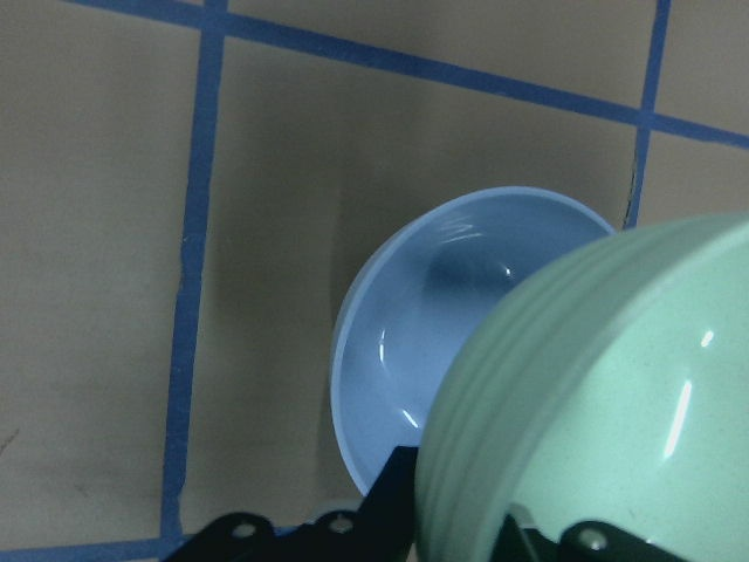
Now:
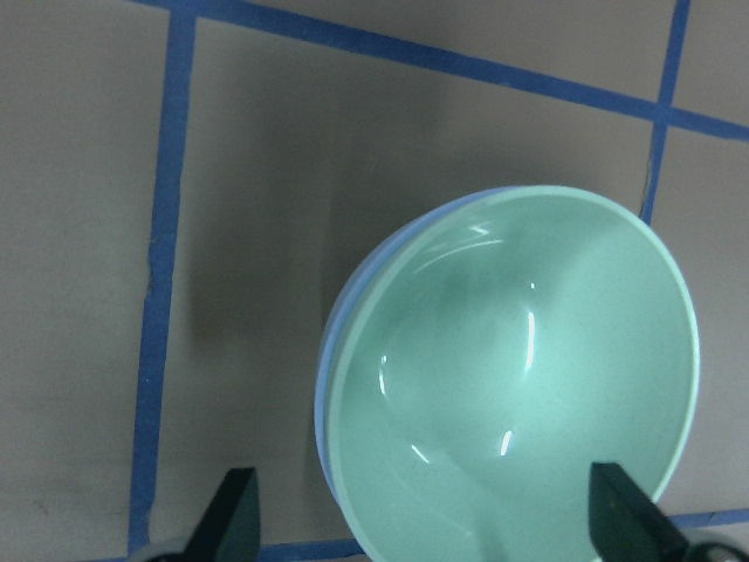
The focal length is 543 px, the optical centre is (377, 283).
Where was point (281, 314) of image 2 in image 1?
[301, 307]
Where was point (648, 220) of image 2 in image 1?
[635, 216]
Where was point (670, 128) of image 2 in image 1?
[652, 132]
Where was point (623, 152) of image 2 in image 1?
[610, 155]
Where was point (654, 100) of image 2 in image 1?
[638, 106]
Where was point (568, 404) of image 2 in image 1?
hidden
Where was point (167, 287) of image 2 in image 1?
[197, 282]
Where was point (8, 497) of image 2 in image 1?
[51, 480]
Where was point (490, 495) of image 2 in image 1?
hidden
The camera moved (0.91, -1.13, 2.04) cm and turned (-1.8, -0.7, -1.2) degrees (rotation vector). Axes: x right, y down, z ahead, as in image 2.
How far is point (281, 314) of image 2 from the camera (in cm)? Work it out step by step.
Match in image 1: (301, 307)
Lens distortion: small
Without the rotation = (301, 307) rotated by (1.8, 0.7, 1.2) degrees = (308, 288)
Shift in x = 308 - 281 = 27 px
Pixels from centre = 308 - 377 = -69 px
Depth = (focal length · move right - pixels from centre · move ahead) / shift = (543 · 0.91 - (-69) · 2.04) / 27 = (494.13 - (-140.76)) / 27 = 634.89 / 27 = 23.5 cm
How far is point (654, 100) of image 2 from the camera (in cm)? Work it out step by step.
Match in image 1: (638, 106)
Lens distortion: small
Without the rotation = (638, 106) rotated by (1.8, 0.7, 1.2) degrees = (653, 91)
Shift in y = 91 - 100 = -9 px, too small to triangulate
Estimated depth ≈ 28.5 cm
